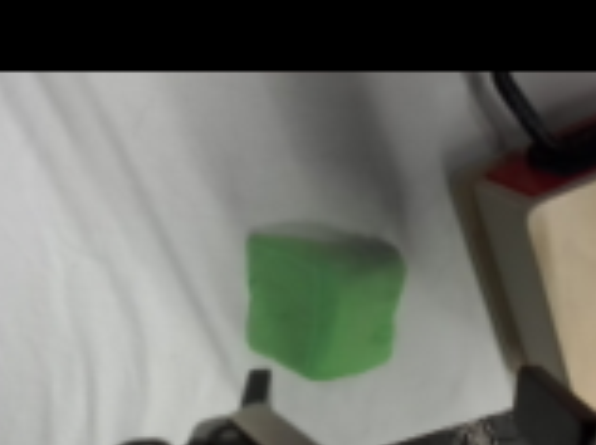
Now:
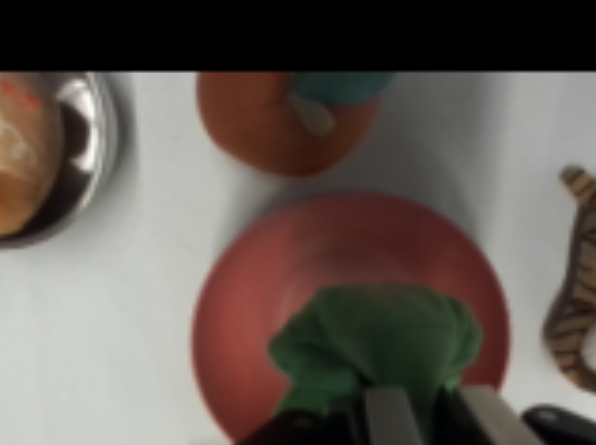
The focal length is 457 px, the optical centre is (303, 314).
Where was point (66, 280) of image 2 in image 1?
out of view
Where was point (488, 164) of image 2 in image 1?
out of view
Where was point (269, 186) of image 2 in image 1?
out of view
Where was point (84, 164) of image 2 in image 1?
out of view
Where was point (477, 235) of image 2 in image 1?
out of view
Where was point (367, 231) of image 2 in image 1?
out of view
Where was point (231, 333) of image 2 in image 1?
out of view
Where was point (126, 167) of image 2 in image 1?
out of view
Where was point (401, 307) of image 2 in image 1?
moved
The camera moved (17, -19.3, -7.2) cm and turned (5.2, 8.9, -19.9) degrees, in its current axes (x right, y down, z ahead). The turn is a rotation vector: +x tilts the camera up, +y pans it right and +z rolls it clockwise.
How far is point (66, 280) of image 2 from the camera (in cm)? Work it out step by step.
In image 1: out of view, so can't triangulate
Estimated depth ≈ 30.3 cm
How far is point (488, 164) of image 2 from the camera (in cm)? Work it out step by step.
In image 1: out of view, so can't triangulate
Estimated depth ≈ 27.9 cm
